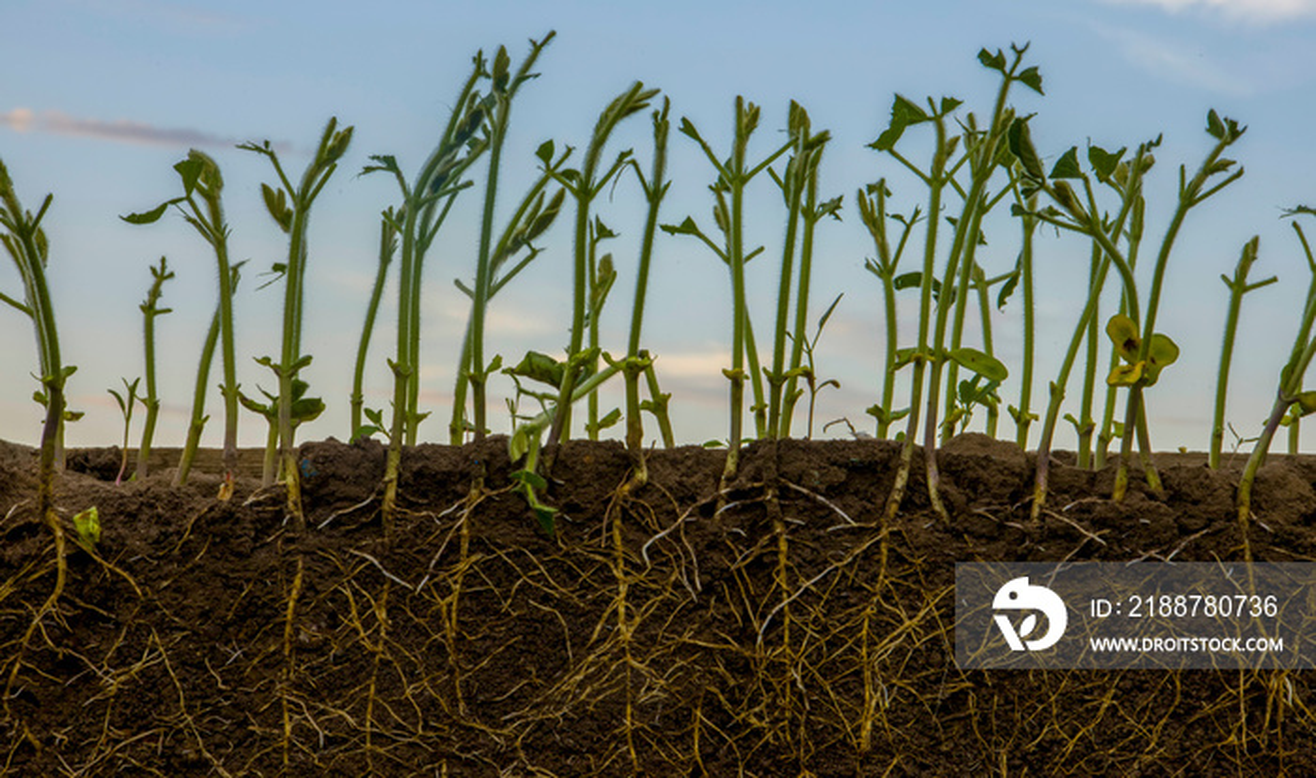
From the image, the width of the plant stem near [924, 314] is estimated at 0.6cm.
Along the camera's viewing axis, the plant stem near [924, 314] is 82.6cm out.
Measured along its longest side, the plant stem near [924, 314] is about 19.0cm.
